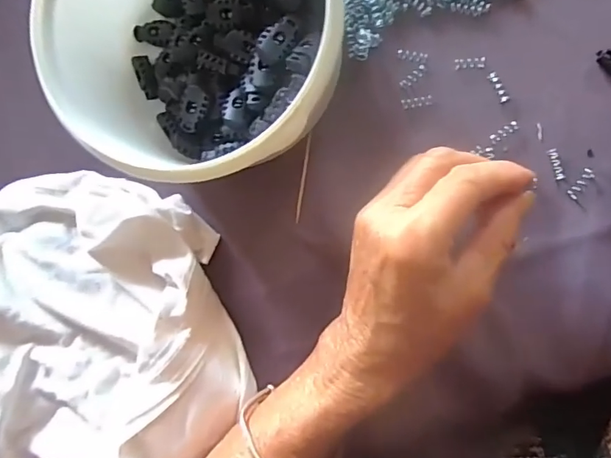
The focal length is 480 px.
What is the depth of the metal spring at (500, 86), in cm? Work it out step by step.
Opposite edges: (489, 72), (506, 103)
Real span ~ 2.1 cm
Span in the image = sqrt((506 - 489)**2 + (103 - 72)**2) = 35 px
Distance from the camera = focal length * real span / span in the image = 480 * 2.1 / 35 = 28.8 cm
